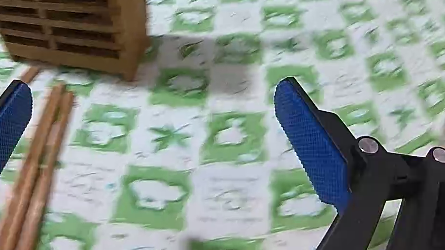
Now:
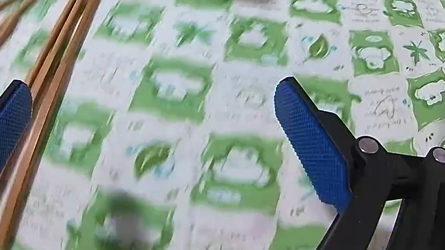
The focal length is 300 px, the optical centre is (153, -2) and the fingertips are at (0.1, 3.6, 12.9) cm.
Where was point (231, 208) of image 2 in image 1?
out of view
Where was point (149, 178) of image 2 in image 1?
out of view
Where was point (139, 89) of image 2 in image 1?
[119, 199]
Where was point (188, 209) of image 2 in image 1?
out of view
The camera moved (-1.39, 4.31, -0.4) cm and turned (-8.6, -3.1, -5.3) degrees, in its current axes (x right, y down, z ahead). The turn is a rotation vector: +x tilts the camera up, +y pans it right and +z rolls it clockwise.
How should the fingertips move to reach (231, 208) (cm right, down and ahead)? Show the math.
Match in image 1: out of view, so can't triangulate
Depth by eye ≈ 11.3 cm
Right of the camera ≈ 3.7 cm
Down from the camera ≈ 10.0 cm
Offset = (right, down, depth) - fingertips = (3.7, 10.0, 11.3) - (0.1, 3.6, 12.9) = (3.6, 6.4, -1.6) cm
If I closed now, would that point be between the fingertips? no
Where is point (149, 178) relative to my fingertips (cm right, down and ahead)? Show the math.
Match in image 1: out of view, so can't triangulate
Depth by eye ≈ 13.1 cm
Right of the camera ≈ -0.2 cm
Down from the camera ≈ 9.1 cm
Offset = (right, down, depth) - fingertips = (-0.2, 9.1, 13.1) - (0.1, 3.6, 12.9) = (-0.3, 5.5, 0.2) cm
If I closed now, would that point be between the fingertips? no
